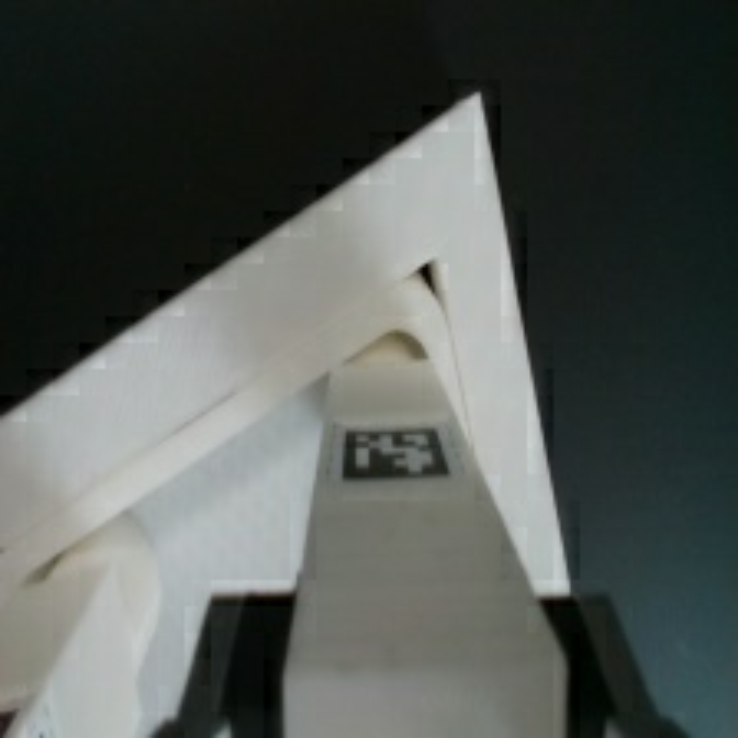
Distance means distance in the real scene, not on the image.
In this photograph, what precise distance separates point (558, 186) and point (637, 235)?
31 millimetres

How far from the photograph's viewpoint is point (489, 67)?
0.176m

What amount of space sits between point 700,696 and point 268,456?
18.0cm

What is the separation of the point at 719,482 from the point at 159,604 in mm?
212

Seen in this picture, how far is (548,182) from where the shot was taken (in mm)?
182

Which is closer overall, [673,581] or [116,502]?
[116,502]

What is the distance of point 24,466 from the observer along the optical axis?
16.0 cm

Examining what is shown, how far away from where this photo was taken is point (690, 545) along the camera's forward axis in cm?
20.1

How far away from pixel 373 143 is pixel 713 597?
0.165m

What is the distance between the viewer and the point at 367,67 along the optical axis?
175mm

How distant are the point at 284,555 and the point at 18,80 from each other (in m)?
0.127

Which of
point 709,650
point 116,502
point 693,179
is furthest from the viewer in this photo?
point 709,650

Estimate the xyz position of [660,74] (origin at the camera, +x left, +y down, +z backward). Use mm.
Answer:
(-98, -56, -179)

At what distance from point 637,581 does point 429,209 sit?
122 millimetres

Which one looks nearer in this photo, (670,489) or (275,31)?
(275,31)

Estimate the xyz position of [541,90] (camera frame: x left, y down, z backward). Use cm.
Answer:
(-5.7, -5.2, -17.8)

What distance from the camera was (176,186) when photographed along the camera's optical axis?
0.581 feet

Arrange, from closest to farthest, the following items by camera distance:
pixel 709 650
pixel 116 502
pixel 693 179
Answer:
pixel 116 502 → pixel 693 179 → pixel 709 650

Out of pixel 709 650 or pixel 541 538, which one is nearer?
pixel 541 538

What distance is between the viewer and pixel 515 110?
0.178 meters

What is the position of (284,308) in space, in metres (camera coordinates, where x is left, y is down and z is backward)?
(0.027, -0.009, -0.157)

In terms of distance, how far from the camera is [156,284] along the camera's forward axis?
181 mm

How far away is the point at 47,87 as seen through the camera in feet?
0.562
